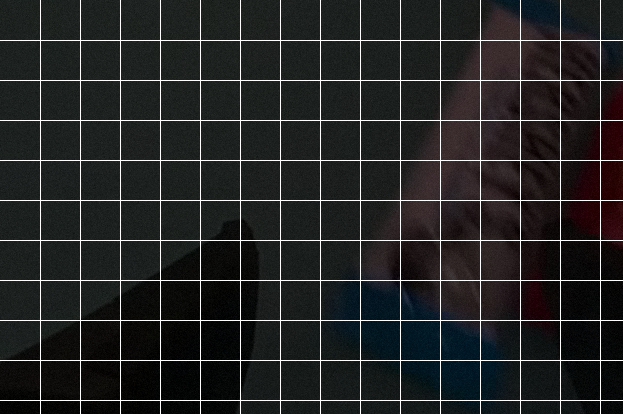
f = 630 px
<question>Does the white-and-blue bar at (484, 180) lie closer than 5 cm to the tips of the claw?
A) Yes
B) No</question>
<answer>A</answer>
